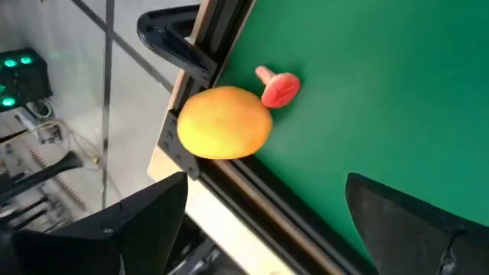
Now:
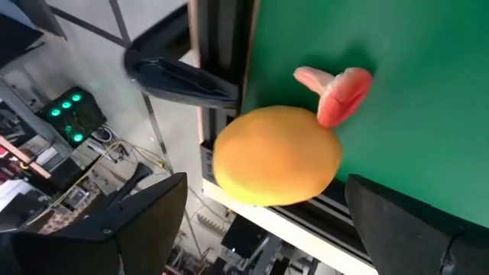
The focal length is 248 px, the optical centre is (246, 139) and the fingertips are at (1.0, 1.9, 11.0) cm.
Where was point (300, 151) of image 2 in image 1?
[245, 115]
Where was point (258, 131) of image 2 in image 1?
[222, 96]
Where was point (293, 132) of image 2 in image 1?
[244, 104]
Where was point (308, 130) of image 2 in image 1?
[254, 104]
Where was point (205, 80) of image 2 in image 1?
[195, 53]
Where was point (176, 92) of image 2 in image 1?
[171, 54]
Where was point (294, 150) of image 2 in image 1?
[241, 114]
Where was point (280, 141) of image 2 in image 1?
[235, 106]
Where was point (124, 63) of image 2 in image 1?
[137, 24]
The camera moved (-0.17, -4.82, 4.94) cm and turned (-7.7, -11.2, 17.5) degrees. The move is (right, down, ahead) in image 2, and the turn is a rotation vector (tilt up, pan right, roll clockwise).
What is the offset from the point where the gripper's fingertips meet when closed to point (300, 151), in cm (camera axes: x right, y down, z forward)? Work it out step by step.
Match in image 1: (245, 115)
Lens distortion: small
With the camera's turn undone = (245, 115) rotated by (7.7, 11.2, -17.5) degrees = (281, 74)
Parallax in y = 74 - 151 = -77 px
Pixels from centre = 74 - 139 = -65 px
Depth = (focal length × move down - pixels from centre × move ahead) / parallax = (248 × (-4.82) - (-65) × 4.94) / (-77) = (-1195.36 - (-321.1)) / (-77) = -874.26 / (-77) = 11.4 cm
Right of the camera = (x - centre x) × depth / focal length = (300 - 246) × 11.4 / 248 = 2.5 cm
Down from the camera = (y - centre y) × depth / focal length = (151 - 139) × 11.4 / 248 = 0.6 cm
From the fingertips = (right, down, depth) - fingertips = (2.5, 0.6, 11.4) - (1.0, 1.9, 11.0) = (1.5, -1.3, 0.4) cm
Is that point where the fingertips would close? maybe
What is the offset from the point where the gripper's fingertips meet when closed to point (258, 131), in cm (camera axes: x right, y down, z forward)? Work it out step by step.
Match in image 1: (222, 96)
Lens distortion: small
With the camera's turn undone = (222, 96) rotated by (7.7, 11.2, -17.5) degrees = (253, 63)
Parallax in y = 63 - 131 = -68 px
Pixels from centre = 63 - 139 = -76 px
Depth = (focal length × move down - pixels from centre × move ahead) / parallax = (248 × (-4.82) - (-76) × 4.94) / (-68) = (-1195.36 - (-375.44)) / (-68) = -819.92 / (-68) = 12.1 cm
Right of the camera = (x - centre x) × depth / focal length = (258 - 246) × 12.1 / 248 = 0.6 cm
Down from the camera = (y - centre y) × depth / focal length = (131 - 139) × 12.1 / 248 = -0.4 cm
From the fingertips = (right, down, depth) - fingertips = (0.6, -0.4, 12.1) - (1.0, 1.9, 11.0) = (-0.4, -2.3, 1.1) cm
Is that point where the fingertips would close? no
